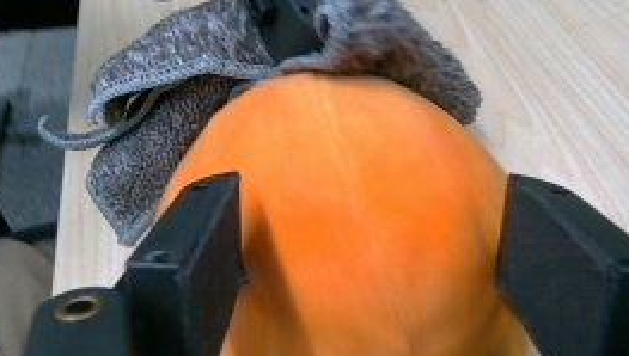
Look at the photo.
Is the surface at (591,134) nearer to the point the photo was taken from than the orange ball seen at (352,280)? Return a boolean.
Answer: false
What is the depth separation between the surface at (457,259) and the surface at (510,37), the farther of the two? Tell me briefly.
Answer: 23.0 centimeters.
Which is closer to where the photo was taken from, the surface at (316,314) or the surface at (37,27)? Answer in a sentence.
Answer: The surface at (316,314) sits closer.
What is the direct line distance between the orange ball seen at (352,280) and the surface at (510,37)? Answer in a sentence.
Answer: It comes to 28.6 centimeters.
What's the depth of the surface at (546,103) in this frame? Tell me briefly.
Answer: Looks like 29.0 centimeters.
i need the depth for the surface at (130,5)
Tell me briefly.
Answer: About 40.5 centimeters from the camera.
